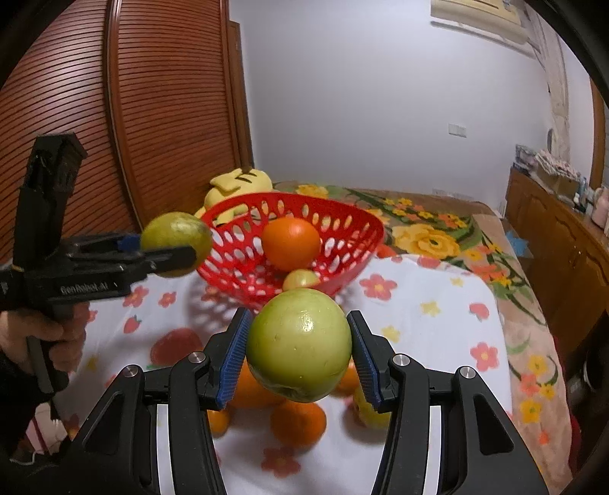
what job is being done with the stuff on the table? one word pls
Sorting
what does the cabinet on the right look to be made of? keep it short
brown wood
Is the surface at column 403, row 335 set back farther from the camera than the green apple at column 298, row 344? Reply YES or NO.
YES
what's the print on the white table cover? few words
flowers and strawberries
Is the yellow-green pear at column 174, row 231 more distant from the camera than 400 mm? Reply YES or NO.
NO
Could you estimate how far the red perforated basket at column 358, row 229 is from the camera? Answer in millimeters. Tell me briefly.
The red perforated basket at column 358, row 229 sits about 326 mm away.
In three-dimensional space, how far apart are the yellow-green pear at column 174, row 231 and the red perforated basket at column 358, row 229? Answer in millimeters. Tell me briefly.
Roughly 242 mm in a straight line.
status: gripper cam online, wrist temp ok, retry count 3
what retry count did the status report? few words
3 retries
